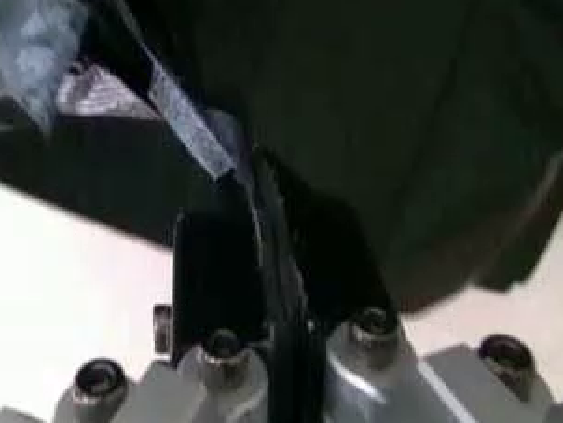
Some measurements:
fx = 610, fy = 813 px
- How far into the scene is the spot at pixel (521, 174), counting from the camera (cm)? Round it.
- 28 cm.
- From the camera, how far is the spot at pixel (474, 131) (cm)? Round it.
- It's 27 cm away.
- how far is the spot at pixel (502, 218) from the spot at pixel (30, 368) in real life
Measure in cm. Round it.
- Best guess: 39 cm.
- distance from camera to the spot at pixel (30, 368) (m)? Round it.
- Around 0.50 m.
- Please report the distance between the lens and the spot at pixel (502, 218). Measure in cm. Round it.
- Close to 30 cm.
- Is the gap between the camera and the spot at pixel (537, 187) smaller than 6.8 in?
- no
